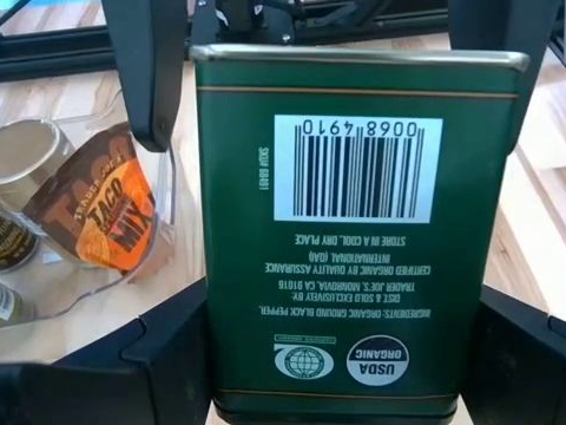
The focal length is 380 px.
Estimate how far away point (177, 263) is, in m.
0.314
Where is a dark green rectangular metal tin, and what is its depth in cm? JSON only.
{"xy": [262, 82], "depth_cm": 6.3}
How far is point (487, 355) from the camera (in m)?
0.078
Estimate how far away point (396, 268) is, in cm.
7.3
